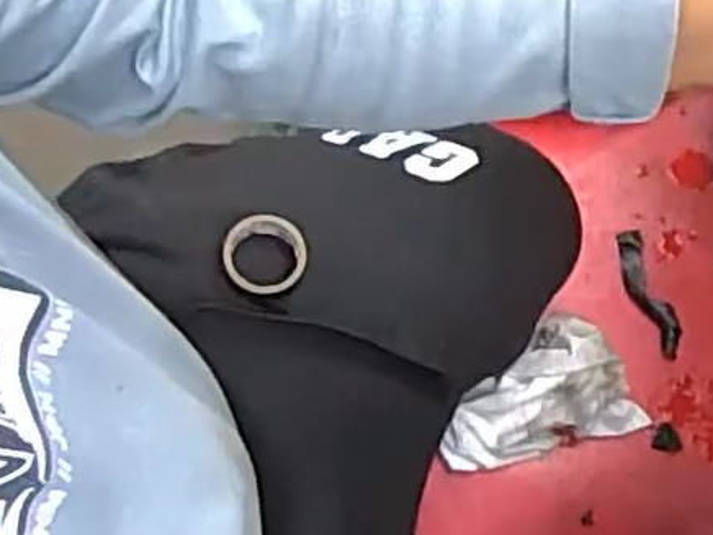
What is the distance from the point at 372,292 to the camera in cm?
60.8

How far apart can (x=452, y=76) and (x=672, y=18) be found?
0.071m

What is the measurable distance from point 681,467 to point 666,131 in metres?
0.272

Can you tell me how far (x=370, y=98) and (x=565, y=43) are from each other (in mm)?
70

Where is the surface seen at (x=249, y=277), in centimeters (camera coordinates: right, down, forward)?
(-5.9, 0.5, 58.9)

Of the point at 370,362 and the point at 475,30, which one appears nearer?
the point at 475,30

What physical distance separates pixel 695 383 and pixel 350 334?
34.4 centimetres

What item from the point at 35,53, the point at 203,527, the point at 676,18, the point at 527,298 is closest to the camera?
the point at 676,18

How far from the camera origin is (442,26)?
1.046ft

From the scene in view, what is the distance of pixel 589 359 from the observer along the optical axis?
2.518 ft

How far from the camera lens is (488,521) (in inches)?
30.86

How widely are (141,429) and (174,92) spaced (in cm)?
11.7

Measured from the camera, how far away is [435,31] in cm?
32.1

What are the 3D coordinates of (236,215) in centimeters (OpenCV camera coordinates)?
(-6.8, -3.0, 60.7)

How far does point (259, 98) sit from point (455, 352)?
28.8cm

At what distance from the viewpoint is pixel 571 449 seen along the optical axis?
2.629ft

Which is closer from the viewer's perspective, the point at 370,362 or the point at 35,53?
the point at 35,53

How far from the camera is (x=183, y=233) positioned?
60.6cm

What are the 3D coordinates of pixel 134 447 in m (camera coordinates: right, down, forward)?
(-0.076, 0.062, 0.367)

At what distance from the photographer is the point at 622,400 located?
795 millimetres

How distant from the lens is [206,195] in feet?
2.055

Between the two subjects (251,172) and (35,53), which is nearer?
(35,53)

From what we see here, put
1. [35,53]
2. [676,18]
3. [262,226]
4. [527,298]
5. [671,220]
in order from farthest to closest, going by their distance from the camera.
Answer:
[671,220]
[527,298]
[262,226]
[35,53]
[676,18]
